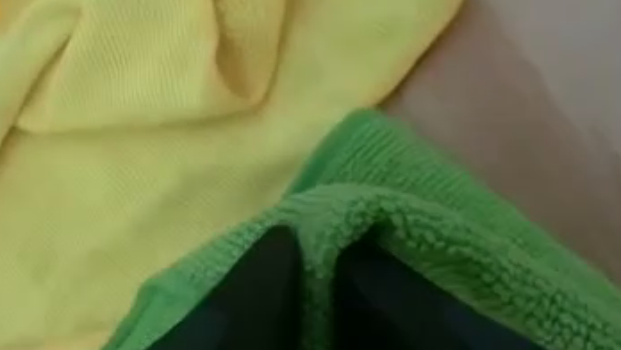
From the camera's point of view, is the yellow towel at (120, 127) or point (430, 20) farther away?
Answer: The yellow towel at (120, 127)
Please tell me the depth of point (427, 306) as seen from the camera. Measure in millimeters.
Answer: 74 millimeters
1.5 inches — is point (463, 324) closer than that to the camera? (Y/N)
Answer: N
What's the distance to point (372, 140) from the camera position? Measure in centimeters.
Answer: 14.1 centimeters
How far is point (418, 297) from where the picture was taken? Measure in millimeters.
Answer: 76 millimeters
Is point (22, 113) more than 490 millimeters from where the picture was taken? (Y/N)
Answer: N
